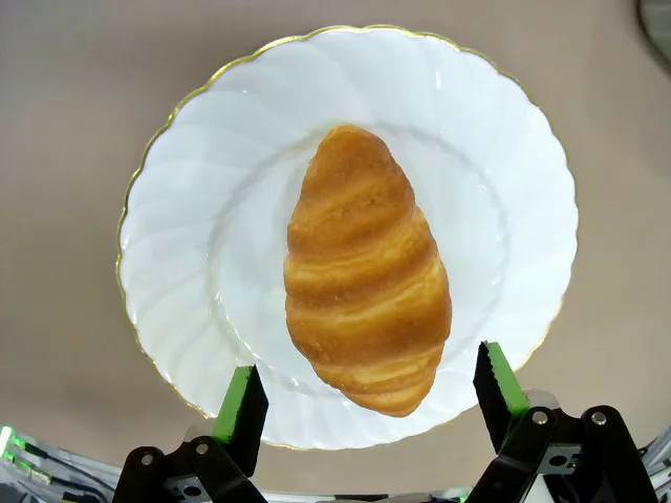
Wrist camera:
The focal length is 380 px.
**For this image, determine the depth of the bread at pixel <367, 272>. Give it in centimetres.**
13.4 cm

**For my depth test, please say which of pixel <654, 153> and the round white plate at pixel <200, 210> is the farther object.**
Pixel <654, 153>

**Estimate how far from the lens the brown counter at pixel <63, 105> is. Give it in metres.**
0.124 m

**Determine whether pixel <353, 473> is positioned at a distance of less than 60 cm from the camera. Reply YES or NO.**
YES

